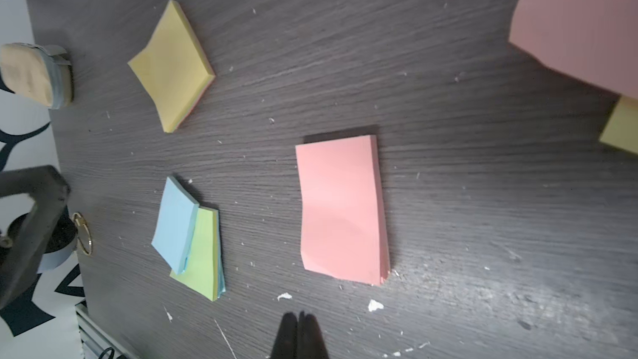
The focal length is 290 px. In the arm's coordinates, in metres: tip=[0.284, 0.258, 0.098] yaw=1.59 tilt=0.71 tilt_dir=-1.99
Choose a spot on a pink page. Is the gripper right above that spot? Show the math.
Pink page: at (345, 251)
Spot straight below the gripper: (398, 239)
Offset right in the image ≈ -0.027 m
Offset up in the image ≈ -0.011 m
Image right, in the arm's axes = (cos(yaw), sin(yaw)) = (cos(1.59), sin(1.59)) = (-0.019, 1.000)
Image up, in the arm's axes = (-sin(yaw), cos(yaw)) = (-1.000, -0.019)
Move = offset right × image right + offset up × image up = -0.027 × (-0.019, 1.000) + (-0.011) × (-1.000, -0.019) = (0.012, -0.027) m
New position = tip + move = (0.284, 0.258) + (0.012, -0.027) = (0.296, 0.231) m
Distance to move = √(0.012² + (-0.027)²) = 0.030 m
Lined up (within 0.02 m)? 0.030 ≥ 0.02, so no
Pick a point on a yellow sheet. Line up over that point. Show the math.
Yellow sheet: at (634, 136)
Spot straight below the gripper: (398, 239)
Offset right in the image ≈ 0.080 m
Offset up in the image ≈ 0.059 m
Image right, in the arm's axes = (cos(yaw), sin(yaw)) = (cos(1.59), sin(1.59)) = (-0.019, 1.000)
Image up, in the arm's axes = (-sin(yaw), cos(yaw)) = (-1.000, -0.019)
Move = offset right × image right + offset up × image up = 0.080 × (-0.019, 1.000) + 0.059 × (-1.000, -0.019) = (-0.061, 0.079) m
New position = tip + move = (0.284, 0.258) + (-0.061, 0.079) = (0.223, 0.337) m
Distance to move = √((-0.061)² + 0.079²) = 0.100 m
Lined up already (within 0.02 m)? 0.100 ≥ 0.02, so no
